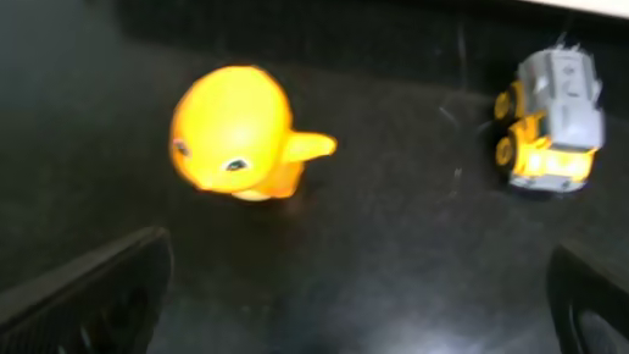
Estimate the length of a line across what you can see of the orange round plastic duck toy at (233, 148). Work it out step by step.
True size ≈ 6.9 cm
Edge pixels: (195, 187), (286, 95)
Size in the image = √((286 - 195)² + (187 - 95)²) = 129 px
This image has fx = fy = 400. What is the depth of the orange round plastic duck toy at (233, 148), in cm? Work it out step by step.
Depth = focal length · true size / size in the image = 400 · 6.9 / 129 = 21.4 cm
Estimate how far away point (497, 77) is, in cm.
36.6
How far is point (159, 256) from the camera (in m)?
0.095
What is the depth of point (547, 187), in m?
0.310
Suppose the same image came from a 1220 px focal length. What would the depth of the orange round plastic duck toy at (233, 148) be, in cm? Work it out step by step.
Depth = focal length · true size / size in the image = 1220 · 6.9 / 129 = 65.3 cm
